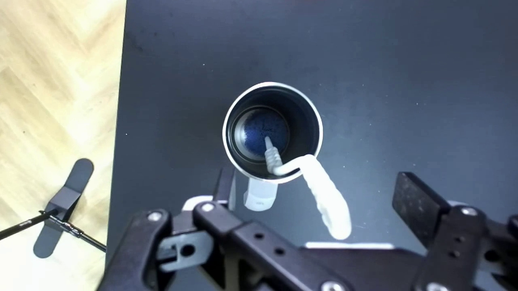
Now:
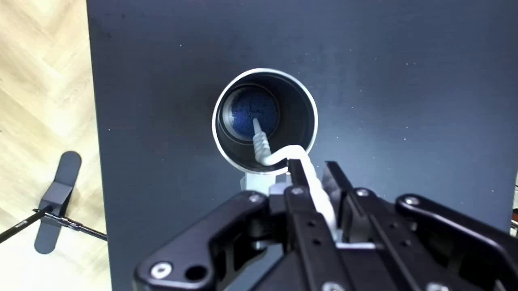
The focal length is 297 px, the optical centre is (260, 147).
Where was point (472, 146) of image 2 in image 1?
[480, 191]
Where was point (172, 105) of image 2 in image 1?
[188, 119]
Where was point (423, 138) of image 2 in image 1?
[430, 178]
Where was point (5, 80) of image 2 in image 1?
[38, 85]
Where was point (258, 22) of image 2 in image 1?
[278, 51]
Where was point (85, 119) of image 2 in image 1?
[104, 129]
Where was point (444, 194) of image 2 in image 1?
hidden
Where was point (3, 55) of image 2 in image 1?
[40, 63]
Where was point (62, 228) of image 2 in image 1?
[63, 233]
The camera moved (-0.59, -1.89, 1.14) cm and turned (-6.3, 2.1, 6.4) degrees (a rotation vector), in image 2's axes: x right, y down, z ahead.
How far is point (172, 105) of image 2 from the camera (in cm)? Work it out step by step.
In image 1: (188, 119)
Lens distortion: small
Without the rotation = (188, 119) rotated by (6.3, -2.1, -6.4) degrees = (171, 94)
Shift in y = 94 - 105 = -11 px
Pixels from centre = 94 - 147 = -53 px
Depth = (focal length * move down - pixels from centre * move ahead) / shift = (297 * (-1.89) - (-53) * 1.14) / (-11) = (-561.33 - (-60.42)) / (-11) = -500.91 / (-11) = 45.5 cm
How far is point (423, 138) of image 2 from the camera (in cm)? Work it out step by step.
In image 1: (430, 178)
Lens distortion: small
Without the rotation = (430, 178) rotated by (6.3, -2.1, -6.4) degrees = (416, 127)
Shift in y = 127 - 138 = -11 px
Pixels from centre = 127 - 147 = -20 px
Depth = (focal length * move down - pixels from centre * move ahead) / shift = (297 * (-1.89) - (-20) * 1.14) / (-11) = (-561.33 - (-22.8)) / (-11) = -538.53 / (-11) = 49.0 cm
